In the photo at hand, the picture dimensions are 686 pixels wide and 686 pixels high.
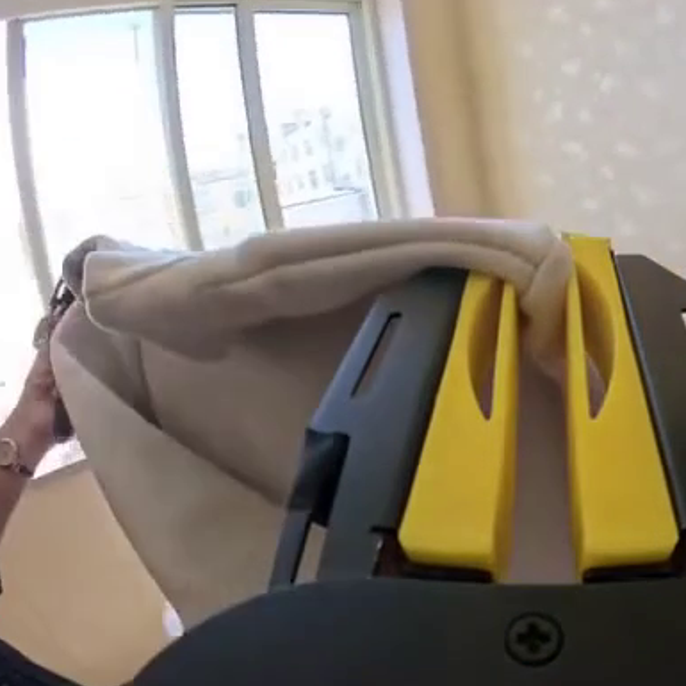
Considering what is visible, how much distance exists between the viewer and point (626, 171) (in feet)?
5.319

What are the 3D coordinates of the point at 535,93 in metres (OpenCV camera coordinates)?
(0.790, -1.092, 1.876)

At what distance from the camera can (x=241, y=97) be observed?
80.68 inches

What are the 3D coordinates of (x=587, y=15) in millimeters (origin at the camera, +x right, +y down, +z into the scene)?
(875, -1289, 1499)

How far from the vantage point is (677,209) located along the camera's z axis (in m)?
1.475

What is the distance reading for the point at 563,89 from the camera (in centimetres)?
174.3

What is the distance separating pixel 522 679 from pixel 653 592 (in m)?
0.018

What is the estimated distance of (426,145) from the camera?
2177 millimetres

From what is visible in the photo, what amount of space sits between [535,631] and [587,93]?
210.6 centimetres

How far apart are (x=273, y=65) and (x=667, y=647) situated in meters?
2.414

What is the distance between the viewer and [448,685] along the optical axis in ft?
0.157

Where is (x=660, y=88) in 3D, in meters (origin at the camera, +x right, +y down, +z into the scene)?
(1.089, -0.914, 1.361)

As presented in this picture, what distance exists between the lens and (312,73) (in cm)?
214.7

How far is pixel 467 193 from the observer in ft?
7.527

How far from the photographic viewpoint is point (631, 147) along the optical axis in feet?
5.115
